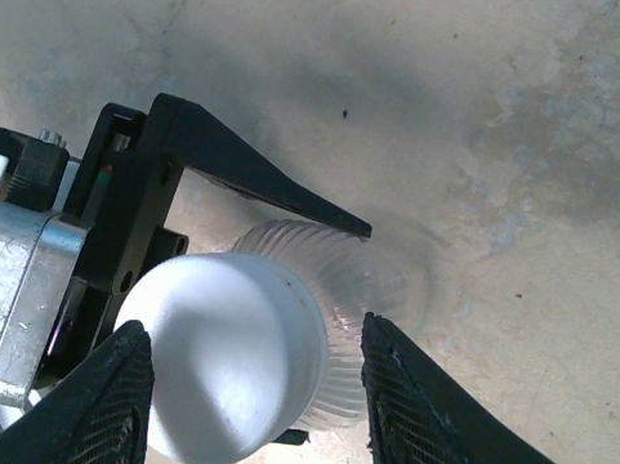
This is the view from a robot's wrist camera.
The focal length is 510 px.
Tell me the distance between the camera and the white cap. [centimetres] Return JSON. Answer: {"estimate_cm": 9.6}
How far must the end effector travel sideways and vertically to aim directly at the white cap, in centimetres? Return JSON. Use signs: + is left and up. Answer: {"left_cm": 0.5, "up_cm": 0.3}
